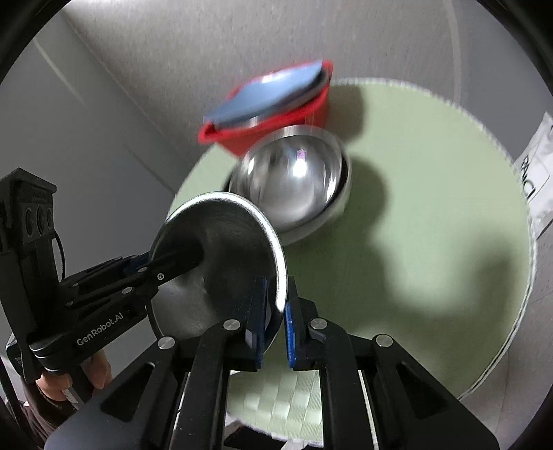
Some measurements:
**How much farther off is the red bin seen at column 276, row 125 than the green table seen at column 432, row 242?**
Roughly 75 millimetres

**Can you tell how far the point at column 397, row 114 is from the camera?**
Roughly 261 millimetres

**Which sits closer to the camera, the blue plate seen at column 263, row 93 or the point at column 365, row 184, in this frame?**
The point at column 365, row 184

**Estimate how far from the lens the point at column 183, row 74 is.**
Roughly 818 millimetres

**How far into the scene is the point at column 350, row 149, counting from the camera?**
Roughly 267 millimetres

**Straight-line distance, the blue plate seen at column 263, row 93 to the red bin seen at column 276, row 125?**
Roughly 167 millimetres

